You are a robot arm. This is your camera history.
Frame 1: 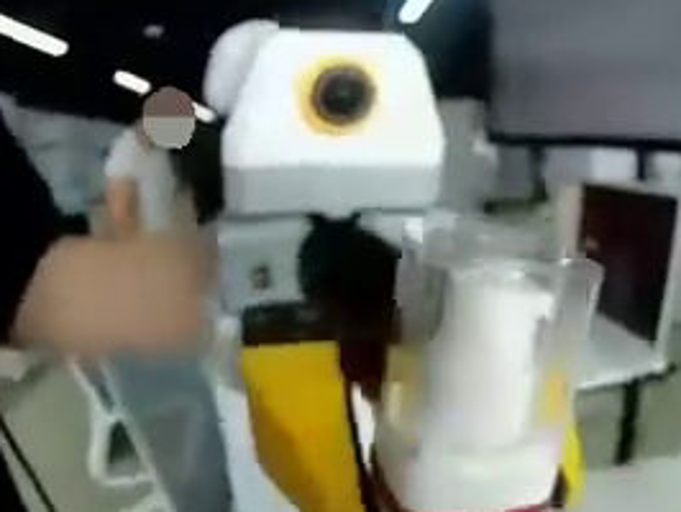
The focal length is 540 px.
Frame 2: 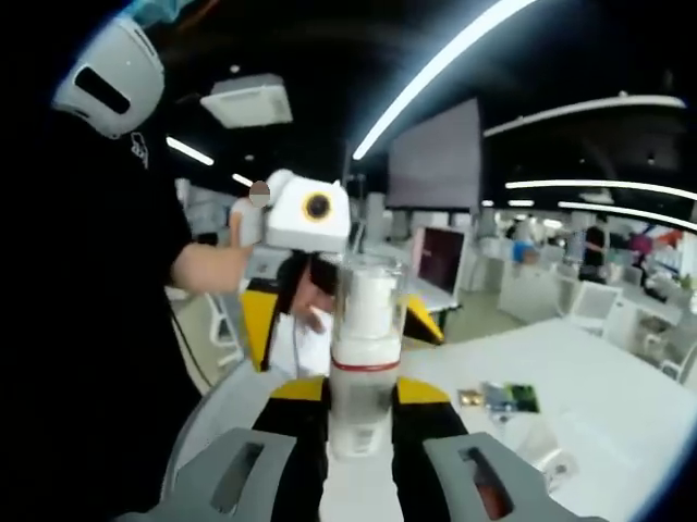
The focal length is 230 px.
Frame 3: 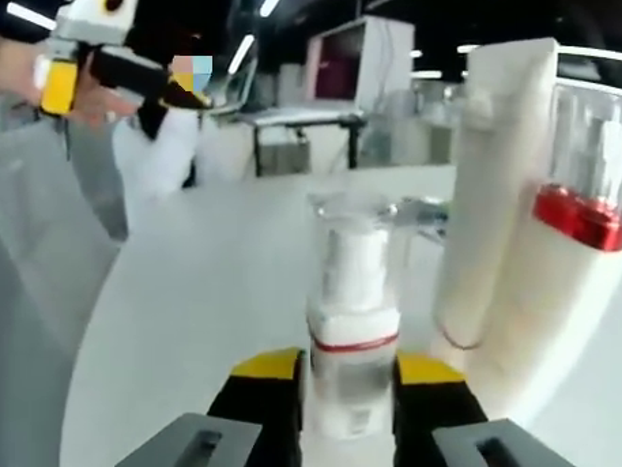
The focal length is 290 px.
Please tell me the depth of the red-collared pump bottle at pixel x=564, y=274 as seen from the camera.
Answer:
6 cm.
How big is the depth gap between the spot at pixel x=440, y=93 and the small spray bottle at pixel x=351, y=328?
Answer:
423 cm.
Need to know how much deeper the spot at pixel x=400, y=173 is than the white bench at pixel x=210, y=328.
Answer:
43 cm.
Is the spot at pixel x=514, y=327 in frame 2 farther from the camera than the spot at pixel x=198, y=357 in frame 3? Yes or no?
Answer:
Yes.
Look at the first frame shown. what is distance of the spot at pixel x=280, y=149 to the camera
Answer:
18 cm.
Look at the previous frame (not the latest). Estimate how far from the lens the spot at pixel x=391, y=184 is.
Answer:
99 cm.
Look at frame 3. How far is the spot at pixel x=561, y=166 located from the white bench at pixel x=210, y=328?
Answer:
23 cm.
